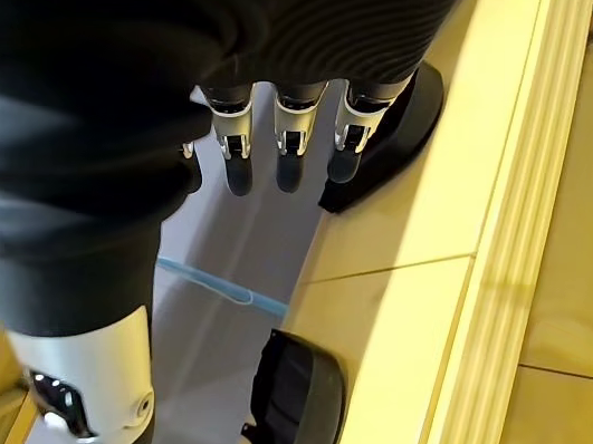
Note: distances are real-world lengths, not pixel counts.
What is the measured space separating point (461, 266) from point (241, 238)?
2.093ft

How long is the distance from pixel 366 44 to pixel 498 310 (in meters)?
0.240

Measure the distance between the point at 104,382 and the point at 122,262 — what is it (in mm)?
33

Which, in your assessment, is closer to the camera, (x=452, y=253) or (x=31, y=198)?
(x=31, y=198)

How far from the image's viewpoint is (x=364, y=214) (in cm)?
48.9

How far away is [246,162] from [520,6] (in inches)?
13.68

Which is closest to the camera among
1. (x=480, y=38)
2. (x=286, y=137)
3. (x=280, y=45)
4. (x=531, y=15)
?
(x=280, y=45)

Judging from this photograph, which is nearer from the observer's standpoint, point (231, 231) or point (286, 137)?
point (286, 137)

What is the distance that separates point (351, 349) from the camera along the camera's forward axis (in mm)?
371

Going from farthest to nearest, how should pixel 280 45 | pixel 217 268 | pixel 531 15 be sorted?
1. pixel 217 268
2. pixel 531 15
3. pixel 280 45

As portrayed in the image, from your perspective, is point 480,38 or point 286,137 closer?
point 286,137

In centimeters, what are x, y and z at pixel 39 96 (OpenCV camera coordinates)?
(-3.3, -1.6, 4.5)

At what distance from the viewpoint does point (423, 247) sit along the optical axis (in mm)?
333

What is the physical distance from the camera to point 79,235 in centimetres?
5.4

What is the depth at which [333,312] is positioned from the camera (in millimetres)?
450

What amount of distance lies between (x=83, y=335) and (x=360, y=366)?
31.7cm

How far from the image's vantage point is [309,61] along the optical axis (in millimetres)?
84

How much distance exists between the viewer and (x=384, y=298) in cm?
35.2

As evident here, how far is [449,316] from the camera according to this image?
0.862 feet

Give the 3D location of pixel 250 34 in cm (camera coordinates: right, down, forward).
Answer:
(-0.8, -3.2, 6.3)

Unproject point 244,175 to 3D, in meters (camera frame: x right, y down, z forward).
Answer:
(-0.028, -0.024, 0.186)

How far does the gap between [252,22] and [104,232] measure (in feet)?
0.140

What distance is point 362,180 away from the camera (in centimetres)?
48.4
